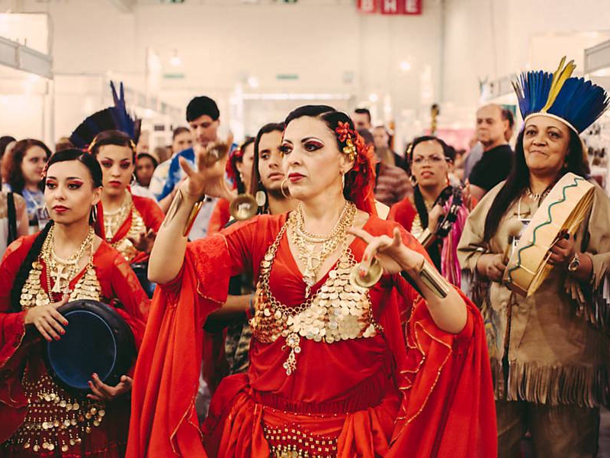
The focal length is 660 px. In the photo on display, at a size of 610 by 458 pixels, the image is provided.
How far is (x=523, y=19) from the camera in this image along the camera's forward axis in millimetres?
11295

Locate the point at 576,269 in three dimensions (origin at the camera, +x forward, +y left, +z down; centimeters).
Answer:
(249, -103, 15)

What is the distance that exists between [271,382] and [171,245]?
49 centimetres

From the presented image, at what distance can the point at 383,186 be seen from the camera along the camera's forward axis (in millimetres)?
4959

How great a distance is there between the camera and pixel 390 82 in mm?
19470

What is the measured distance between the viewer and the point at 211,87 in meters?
19.1

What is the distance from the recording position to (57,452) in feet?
8.21

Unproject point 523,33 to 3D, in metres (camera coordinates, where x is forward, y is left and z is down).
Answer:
(11.26, -3.75, -3.36)

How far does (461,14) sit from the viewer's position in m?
16.3

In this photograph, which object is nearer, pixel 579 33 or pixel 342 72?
pixel 579 33

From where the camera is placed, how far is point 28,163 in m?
4.37

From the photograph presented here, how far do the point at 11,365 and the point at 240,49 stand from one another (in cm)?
1769

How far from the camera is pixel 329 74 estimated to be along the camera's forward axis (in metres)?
19.5

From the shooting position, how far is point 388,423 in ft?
6.18

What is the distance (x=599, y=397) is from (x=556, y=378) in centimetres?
19

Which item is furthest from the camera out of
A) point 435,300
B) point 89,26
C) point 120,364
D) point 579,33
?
point 89,26

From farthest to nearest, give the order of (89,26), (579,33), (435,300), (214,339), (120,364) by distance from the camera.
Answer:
(89,26) > (579,33) > (214,339) > (120,364) > (435,300)

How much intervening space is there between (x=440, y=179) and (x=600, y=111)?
1211 millimetres

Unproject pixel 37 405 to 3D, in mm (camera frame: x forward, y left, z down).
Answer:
(2516, 997, 659)

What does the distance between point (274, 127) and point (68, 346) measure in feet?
4.14

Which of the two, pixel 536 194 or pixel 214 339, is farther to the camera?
pixel 214 339

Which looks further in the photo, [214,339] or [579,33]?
[579,33]

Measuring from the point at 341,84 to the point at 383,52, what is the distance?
1527mm
